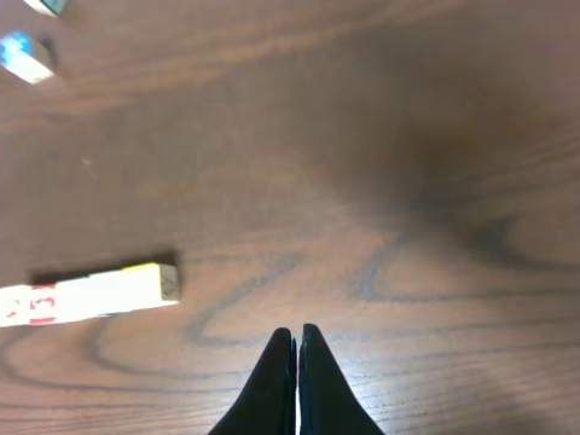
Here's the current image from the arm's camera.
Q: What's the camera's distance to point [528, 214]?
A. 0.541 m
B. 0.281 m
C. 1.042 m
D. 2.006 m
A: B.
Q: Range to point [74, 148]?
A. 0.167 m
B. 0.376 m
C. 0.250 m
D. 0.564 m
A: B.
Q: How far does point [470, 264] lie from the point of view of this shot?
A. 0.521 m
B. 0.959 m
C. 0.283 m
A: C.
Q: In the actual world, point [160, 139] is how far from point [74, 148]?
A. 0.091 m
B. 0.227 m
C. 0.144 m
D. 0.058 m
A: A.
